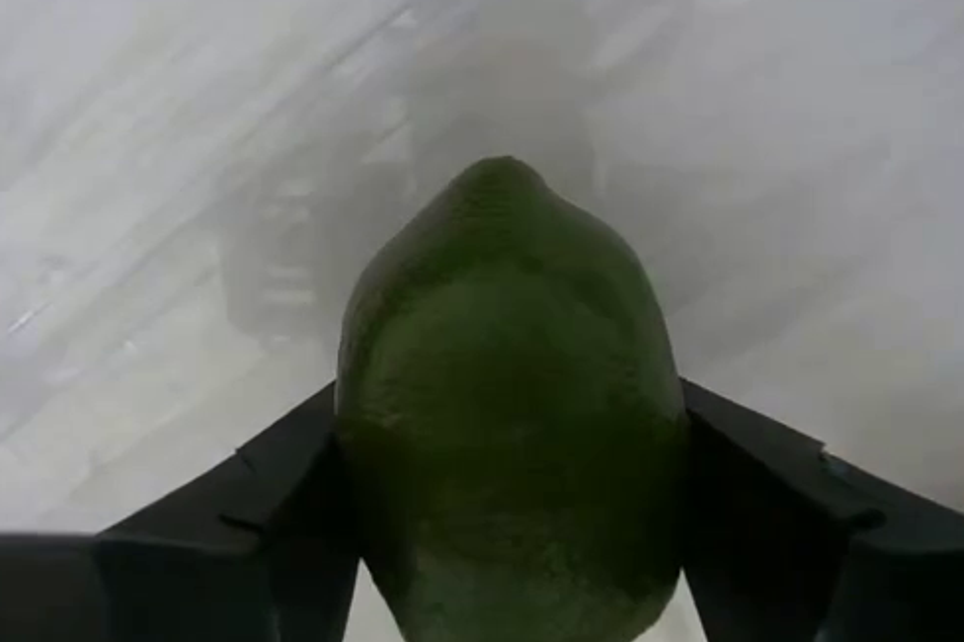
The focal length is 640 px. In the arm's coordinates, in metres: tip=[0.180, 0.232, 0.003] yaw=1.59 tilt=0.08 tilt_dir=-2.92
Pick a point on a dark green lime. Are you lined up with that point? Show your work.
Dark green lime: pixel (508, 403)
Spot straight below the gripper: (512, 412)
Error right in the image ≈ -0.004 m
Error up in the image ≈ 0.019 m
Image right, in the arm's axes = (cos(yaw), sin(yaw)) = (cos(1.59), sin(1.59)) = (-0.019, 1.000)
Image up, in the arm's axes = (-sin(yaw), cos(yaw)) = (-1.000, -0.019)
Move = error right × image right + error up × image up = -0.004 × (-0.019, 1.000) + 0.019 × (-1.000, -0.019) = (-0.019, -0.004) m
Target = tip + move = (0.180, 0.232) + (-0.019, -0.004) = (0.161, 0.228) m
Length of the move = √((-0.019)² + (-0.004)²) = 0.019 m
Lined up (within 0.02 m)? 0.019 < 0.02, so yes
